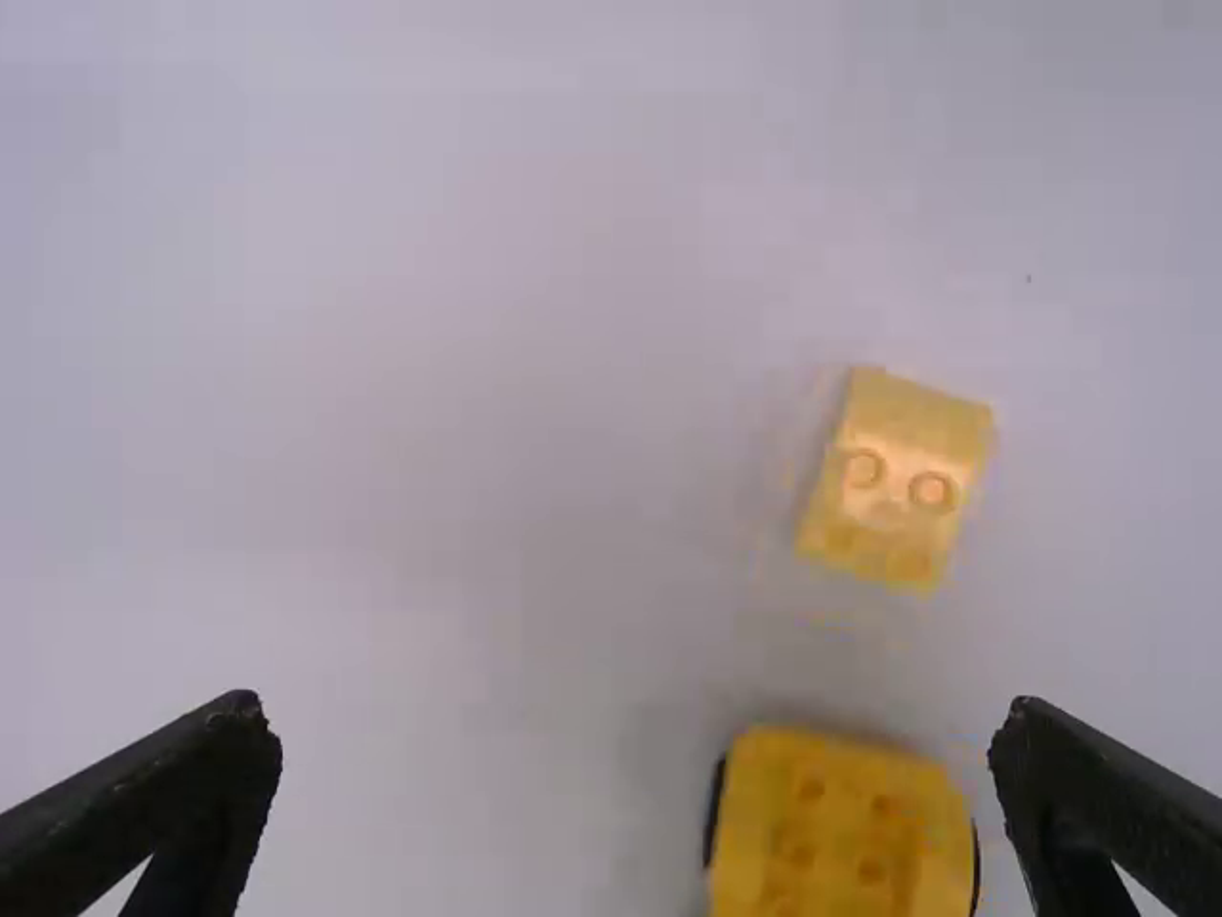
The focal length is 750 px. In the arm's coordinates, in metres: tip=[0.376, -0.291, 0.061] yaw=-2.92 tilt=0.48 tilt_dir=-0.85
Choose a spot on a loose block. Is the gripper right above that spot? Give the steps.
Loose block: at (898, 480)
Spot straight below the gripper: (720, 594)
Offset right in the picture ≈ 0.039 m
Offset up in the picture ≈ 0.029 m
Picture right, in the arm's axes = (cos(yaw), sin(yaw)) = (cos(-2.92), sin(-2.92)) = (-0.976, -0.220)
Picture up, in the arm's axes = (-sin(yaw), cos(yaw)) = (0.220, -0.976)
Move = offset right × picture right + offset up × picture up = 0.039 × (-0.976, -0.220) + 0.029 × (0.220, -0.976) = (-0.032, -0.037) m
New position = tip + move = (0.376, -0.291) + (-0.032, -0.037) = (0.344, -0.328) m
Distance to move = √((-0.032)² + (-0.037)²) = 0.049 m
Lined up (within 0.02 m)? 0.049 ≥ 0.02, so no
